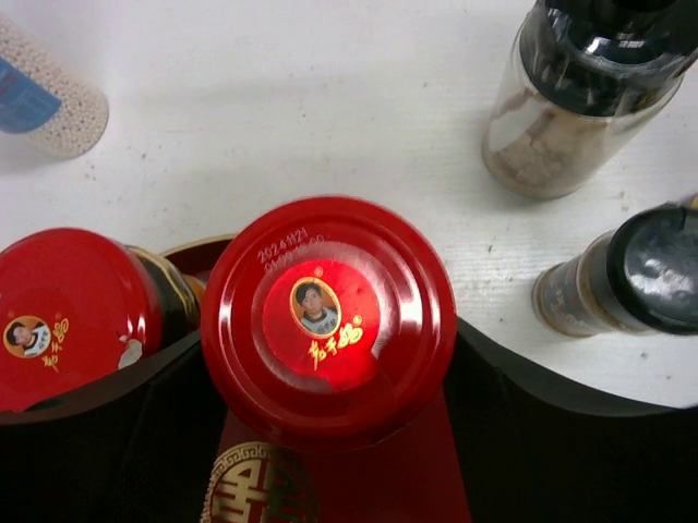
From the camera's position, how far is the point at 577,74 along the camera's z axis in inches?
5.78

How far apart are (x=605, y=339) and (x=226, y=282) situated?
8.07 inches

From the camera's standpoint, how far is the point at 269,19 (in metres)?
0.296

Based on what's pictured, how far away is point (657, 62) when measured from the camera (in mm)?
139

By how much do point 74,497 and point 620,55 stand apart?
0.601 ft

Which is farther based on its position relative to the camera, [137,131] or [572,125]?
[137,131]

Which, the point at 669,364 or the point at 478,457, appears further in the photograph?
the point at 669,364

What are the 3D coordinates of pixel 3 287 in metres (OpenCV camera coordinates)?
(-0.103, 0.006, 0.126)

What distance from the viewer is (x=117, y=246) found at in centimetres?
12.5

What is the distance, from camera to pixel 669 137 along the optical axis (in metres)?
0.238

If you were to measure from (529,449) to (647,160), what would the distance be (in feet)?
0.761

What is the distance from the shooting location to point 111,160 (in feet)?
0.970

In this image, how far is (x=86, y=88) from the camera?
28.5 centimetres

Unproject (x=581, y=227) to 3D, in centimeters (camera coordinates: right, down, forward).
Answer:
(12.8, -2.1, 23.6)

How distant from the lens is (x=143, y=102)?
0.986ft

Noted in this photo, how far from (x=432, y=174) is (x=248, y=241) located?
171 millimetres

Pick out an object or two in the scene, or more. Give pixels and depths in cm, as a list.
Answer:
- tall dark-capped bottle (589,86): 14.8 cm
- smaller dark-capped bottle (626,278): 13.1 cm

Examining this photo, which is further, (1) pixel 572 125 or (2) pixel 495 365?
(1) pixel 572 125
